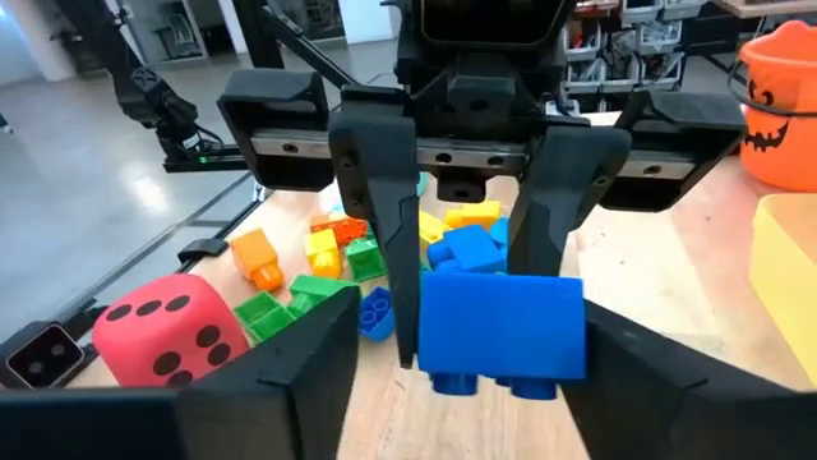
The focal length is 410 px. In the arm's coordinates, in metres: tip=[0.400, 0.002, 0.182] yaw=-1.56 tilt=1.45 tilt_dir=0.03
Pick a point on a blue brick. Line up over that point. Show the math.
Blue brick: at (501, 321)
Where the gripper would land: below the picture
Error right in the picture: about 0.009 m
Error up in the picture: about -0.021 m, ignoring height (the point only appears above the landing spot because of the viewpoint)
Picture right, in the arm's axes = (cos(yaw), sin(yaw)) = (cos(-1.56), sin(-1.56)) = (0.011, -1.000)
Picture up, in the arm's axes = (-sin(yaw), cos(yaw)) = (1.000, 0.011)
Move = error right * picture right + error up * picture up = 0.009 * (0.011, -1.000) + (-0.021) * (1.000, 0.011) = (-0.021, -0.009) m
New position = tip + move = (0.400, 0.002) + (-0.021, -0.009) = (0.379, -0.007) m
Length of the move = sqrt((-0.021)^2 + (-0.009)^2) = 0.023 m
Already lined up (within 0.02 m)? 0.023 >= 0.02, so no
